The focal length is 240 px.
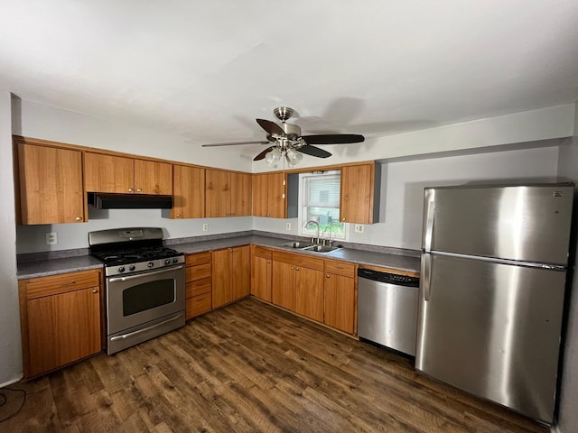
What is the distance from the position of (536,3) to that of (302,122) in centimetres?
168

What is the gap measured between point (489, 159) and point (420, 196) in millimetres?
731

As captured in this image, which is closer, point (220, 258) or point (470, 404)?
point (470, 404)

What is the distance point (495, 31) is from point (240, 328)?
3.33 metres

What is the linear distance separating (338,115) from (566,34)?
1402 millimetres

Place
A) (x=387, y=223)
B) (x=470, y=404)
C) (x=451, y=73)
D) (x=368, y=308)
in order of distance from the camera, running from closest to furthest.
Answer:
(x=451, y=73), (x=470, y=404), (x=368, y=308), (x=387, y=223)

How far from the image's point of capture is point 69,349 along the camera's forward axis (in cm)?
220

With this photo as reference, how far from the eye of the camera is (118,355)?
241 centimetres

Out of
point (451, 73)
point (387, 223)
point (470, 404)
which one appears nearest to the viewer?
point (451, 73)

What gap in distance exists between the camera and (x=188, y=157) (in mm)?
3365

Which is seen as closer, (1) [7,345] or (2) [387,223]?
(1) [7,345]

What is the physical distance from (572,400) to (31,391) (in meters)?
3.98

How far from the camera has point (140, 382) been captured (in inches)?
80.9

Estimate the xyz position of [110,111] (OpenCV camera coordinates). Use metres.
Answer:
(-1.75, -1.03, 2.32)

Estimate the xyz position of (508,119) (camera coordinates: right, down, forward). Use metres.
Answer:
(1.95, -0.86, 2.11)

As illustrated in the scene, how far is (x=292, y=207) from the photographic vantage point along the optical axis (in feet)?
13.4

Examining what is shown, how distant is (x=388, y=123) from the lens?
239cm

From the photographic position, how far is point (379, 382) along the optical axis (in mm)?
2125

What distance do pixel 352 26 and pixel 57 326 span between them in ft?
10.5

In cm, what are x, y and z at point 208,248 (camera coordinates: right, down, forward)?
(-112, 44, 329)

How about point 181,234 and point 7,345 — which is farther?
point 181,234

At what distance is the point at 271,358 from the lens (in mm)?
2420

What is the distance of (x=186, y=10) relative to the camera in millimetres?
1057
